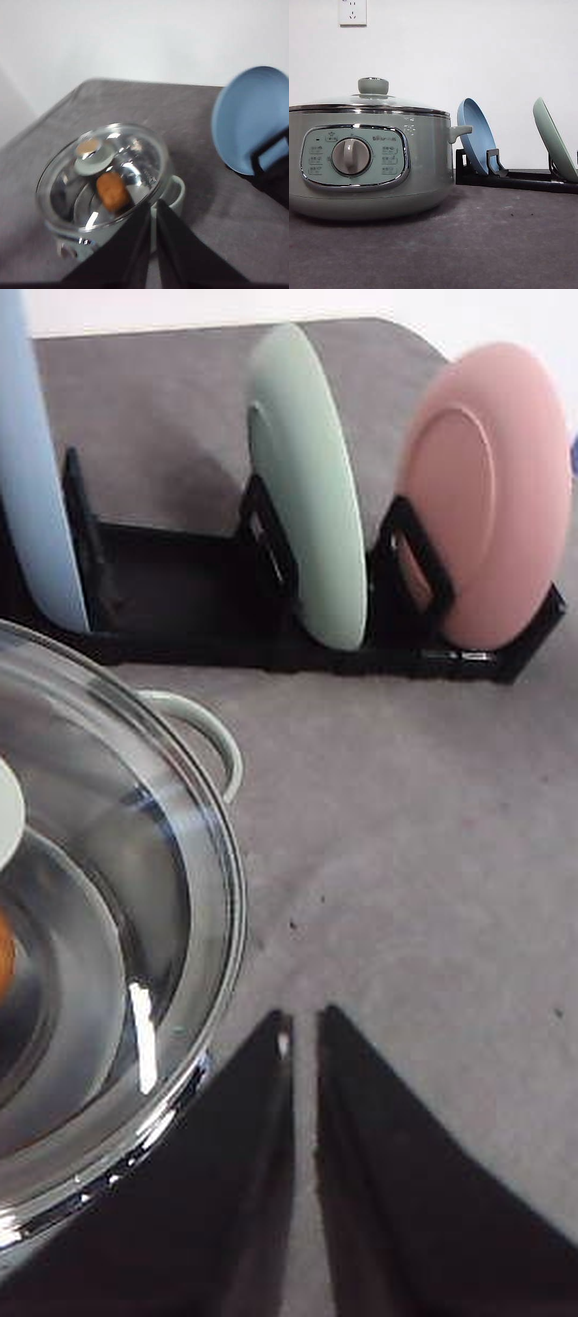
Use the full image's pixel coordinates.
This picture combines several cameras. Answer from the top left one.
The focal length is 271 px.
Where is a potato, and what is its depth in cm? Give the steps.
Pixel: (113, 191)
Edge pixels: (99, 197), (124, 186)
Size in the image = sqrt((124 - 99)^2 + (197 - 186)^2) = 27 px
Physical size ≈ 4.9 cm
Distance from the camera = focal length * physical size / size in the image = 271 * 4.9 / 27 = 49.2 cm
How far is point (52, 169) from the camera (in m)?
0.525
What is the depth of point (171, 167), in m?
0.461
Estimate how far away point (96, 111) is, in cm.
90.1
